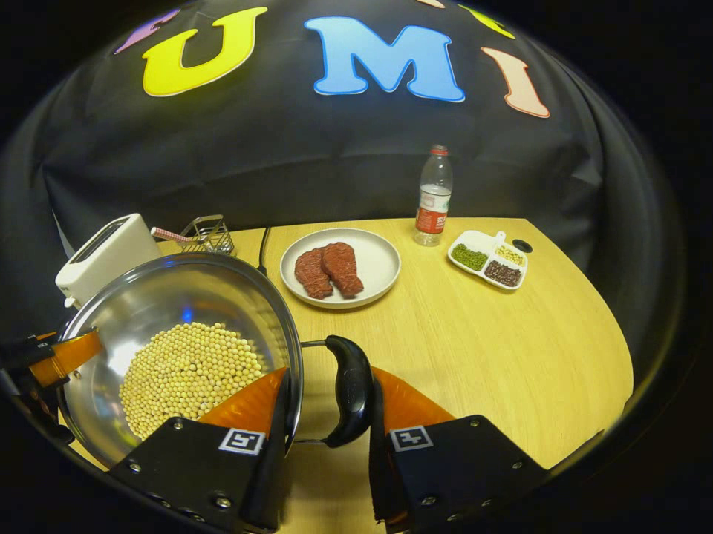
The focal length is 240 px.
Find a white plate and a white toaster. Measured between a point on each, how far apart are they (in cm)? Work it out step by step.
White plate: pixel (377, 256), depth: about 43.2 cm
White toaster: pixel (120, 247), depth: about 30.7 cm
Offset in the image plane: about 45.9 cm
Depth offset = 43.2 - 30.7 = 12.5 cm
Total distance = sqrt(offset in the image plane^2 + depth offset^2) = sqrt(45.9^2 + 12.5^2) = 47.6 cm
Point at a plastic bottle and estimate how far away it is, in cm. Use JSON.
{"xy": [437, 169], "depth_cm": 35.6}
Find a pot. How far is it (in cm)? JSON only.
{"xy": [192, 286], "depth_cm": 23.2}
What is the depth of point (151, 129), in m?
0.366
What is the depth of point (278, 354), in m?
0.173
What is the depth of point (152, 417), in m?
0.135
